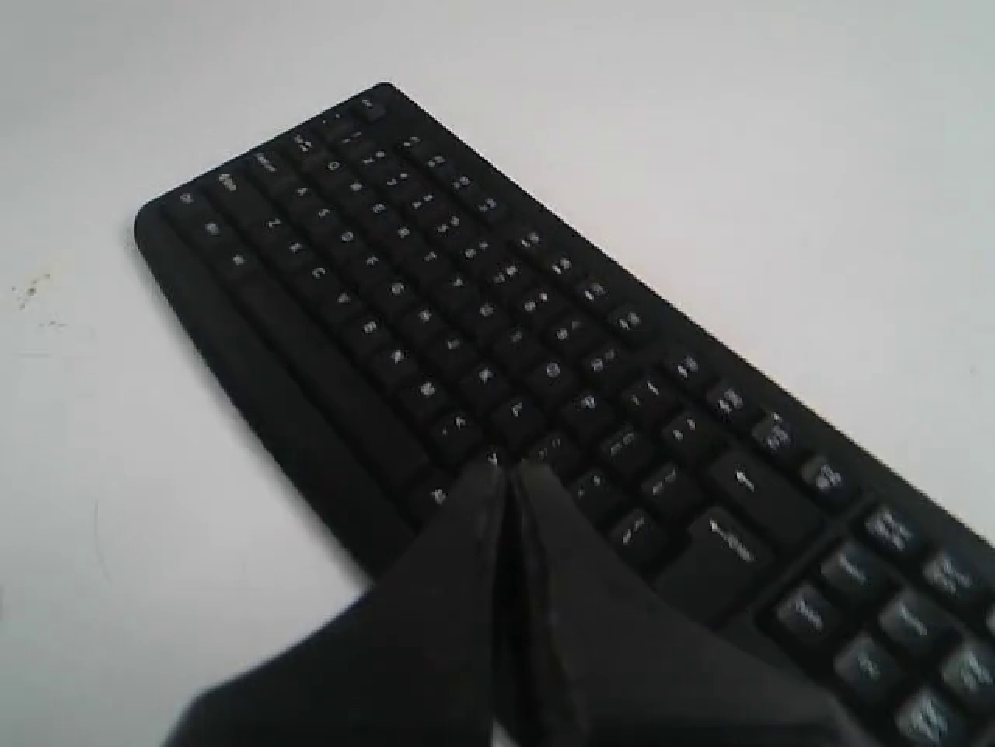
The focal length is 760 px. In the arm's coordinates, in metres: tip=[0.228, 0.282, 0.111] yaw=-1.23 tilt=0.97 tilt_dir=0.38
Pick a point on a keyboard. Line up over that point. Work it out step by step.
Keyboard: pixel (398, 318)
Spot straight below the gripper: (516, 708)
Gap right in the image ≈ -0.043 m
Gap up in the image ≈ 0.131 m
Image right, in the arm's axes = (cos(yaw), sin(yaw)) = (cos(-1.23), sin(-1.23)) = (0.334, -0.942)
Image up, in the arm's axes = (-sin(yaw), cos(yaw)) = (0.942, 0.334)
Move = gap right * image right + gap up * image up = -0.043 * (0.334, -0.942) + 0.131 * (0.942, 0.334) = (0.109, 0.084) m
New position = tip + move = (0.228, 0.282) + (0.109, 0.084) = (0.337, 0.366) m
Distance to move = sqrt(0.109^2 + 0.084^2) = 0.138 m
Already lined up (within 0.02 m)? 0.138 >= 0.02, so no
